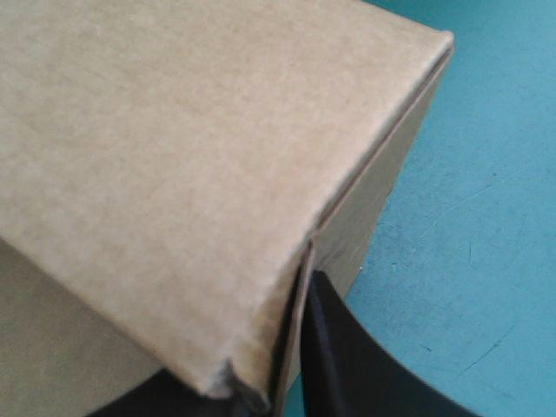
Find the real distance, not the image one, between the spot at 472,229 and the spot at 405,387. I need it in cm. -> 23.0 cm
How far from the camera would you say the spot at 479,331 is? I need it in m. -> 0.249 m
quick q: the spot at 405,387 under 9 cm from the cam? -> Yes
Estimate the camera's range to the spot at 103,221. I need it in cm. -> 8.1 cm
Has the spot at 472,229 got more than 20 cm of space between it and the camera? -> Yes
